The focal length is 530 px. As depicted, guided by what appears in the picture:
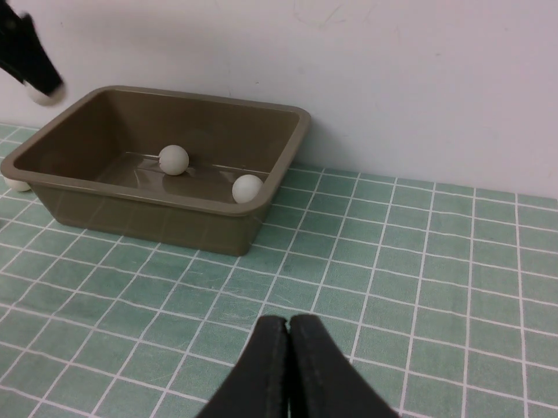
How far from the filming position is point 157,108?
0.72 metres

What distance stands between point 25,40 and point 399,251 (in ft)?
1.42

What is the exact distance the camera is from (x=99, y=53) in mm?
733

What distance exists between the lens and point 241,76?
27.18 inches

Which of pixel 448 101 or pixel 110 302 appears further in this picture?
pixel 448 101

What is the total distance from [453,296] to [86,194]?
1.306 feet

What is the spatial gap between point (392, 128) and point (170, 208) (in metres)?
0.30

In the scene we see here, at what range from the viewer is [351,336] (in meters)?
0.50

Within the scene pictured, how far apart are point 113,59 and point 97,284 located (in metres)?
0.34

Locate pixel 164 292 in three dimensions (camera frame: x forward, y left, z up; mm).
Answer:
(546, 119, -87)

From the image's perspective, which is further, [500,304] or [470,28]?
[470,28]

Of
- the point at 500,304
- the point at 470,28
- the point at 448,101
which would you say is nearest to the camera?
the point at 500,304

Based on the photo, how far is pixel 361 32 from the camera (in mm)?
613

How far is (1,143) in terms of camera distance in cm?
80.7

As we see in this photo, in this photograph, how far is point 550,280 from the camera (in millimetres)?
550

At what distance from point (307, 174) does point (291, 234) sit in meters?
0.13

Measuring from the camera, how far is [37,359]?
480 millimetres

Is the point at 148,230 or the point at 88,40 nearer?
the point at 148,230

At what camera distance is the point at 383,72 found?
2.078ft

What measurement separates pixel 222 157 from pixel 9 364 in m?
0.37

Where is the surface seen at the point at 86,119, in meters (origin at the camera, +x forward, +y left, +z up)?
(0.697, 0.254, 0.119)

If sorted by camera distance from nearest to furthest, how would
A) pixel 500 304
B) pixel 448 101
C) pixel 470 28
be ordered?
1. pixel 500 304
2. pixel 470 28
3. pixel 448 101

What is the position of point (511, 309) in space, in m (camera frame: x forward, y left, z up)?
(0.520, -0.227, -0.099)
